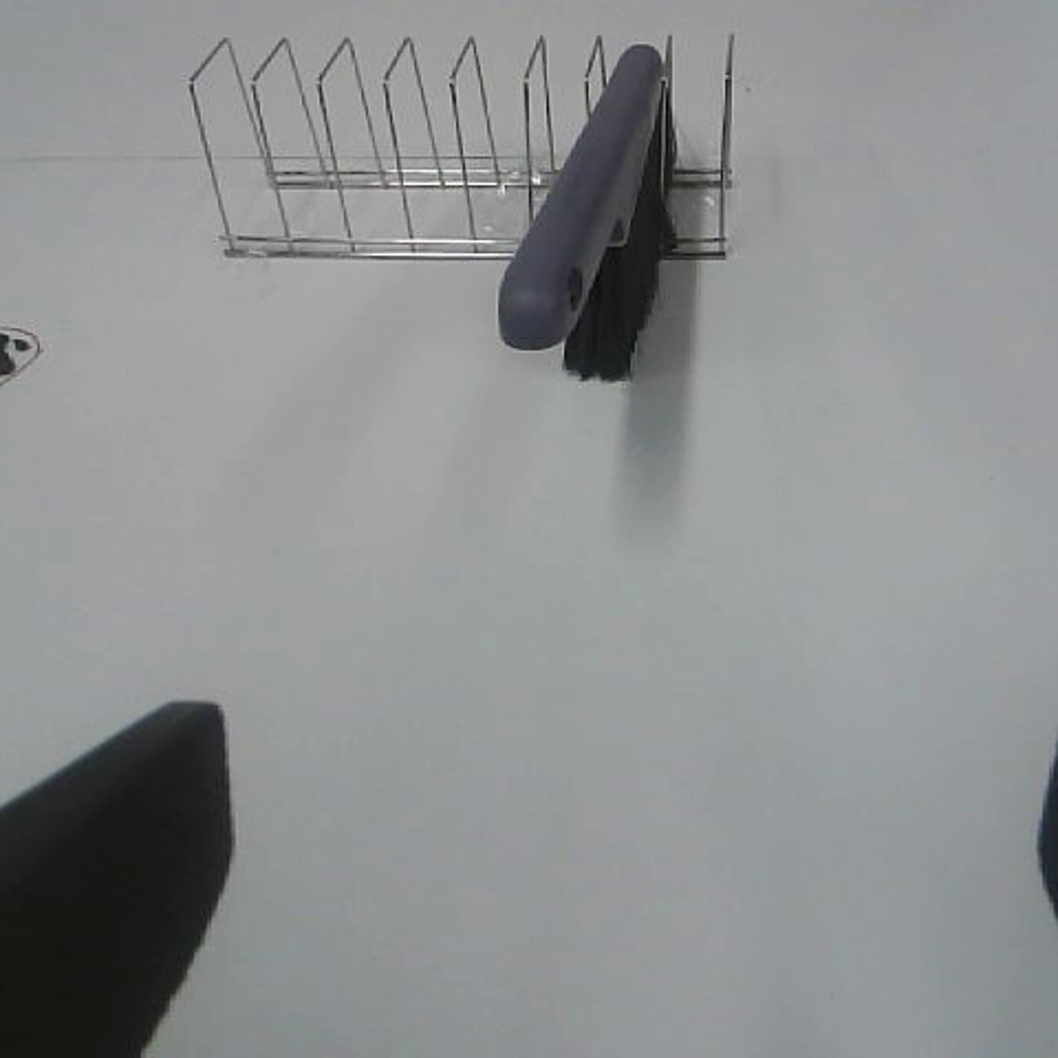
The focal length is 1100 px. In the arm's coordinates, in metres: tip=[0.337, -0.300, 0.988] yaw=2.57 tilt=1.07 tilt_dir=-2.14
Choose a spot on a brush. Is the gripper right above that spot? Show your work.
Brush: at (596, 186)
Where the gripper would land: below the image
Offset right in the image ≈ -0.010 m
Offset up in the image ≈ 0.352 m
Image right, in the arm's axes = (cos(yaw), sin(yaw)) = (cos(2.57), sin(2.57)) = (-0.841, 0.541)
Image up, in the arm's axes = (-sin(yaw), cos(yaw)) = (-0.541, -0.841)
Move = offset right * image right + offset up * image up = -0.010 * (-0.841, 0.541) + 0.352 * (-0.541, -0.841) = (-0.182, -0.301) m
New position = tip + move = (0.337, -0.300) + (-0.182, -0.301) = (0.155, -0.601) m
Distance to move = sqrt((-0.182)^2 + (-0.301)^2) = 0.352 m
Lined up (within 0.02 m)? 0.352 >= 0.02, so no
